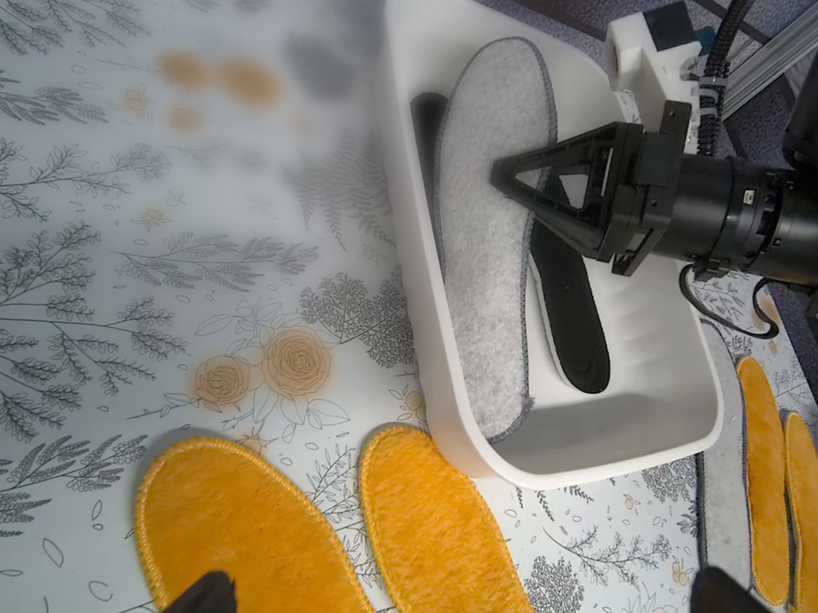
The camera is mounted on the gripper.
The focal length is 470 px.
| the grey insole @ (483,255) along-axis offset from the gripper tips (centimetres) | 22.5 |
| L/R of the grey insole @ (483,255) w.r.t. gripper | right |
